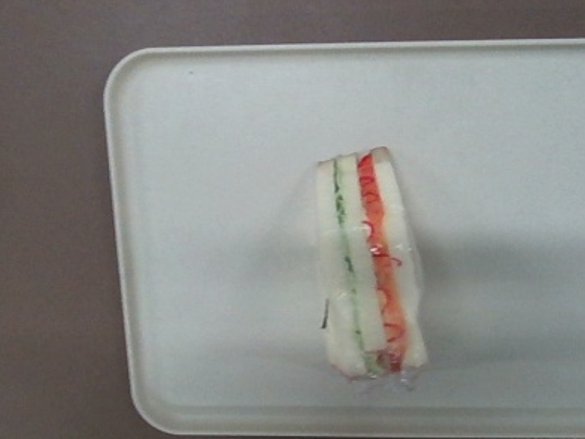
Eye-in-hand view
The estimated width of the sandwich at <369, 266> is 56 mm.
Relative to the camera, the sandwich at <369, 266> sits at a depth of 327 mm.
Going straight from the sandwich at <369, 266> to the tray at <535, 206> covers 132 mm.
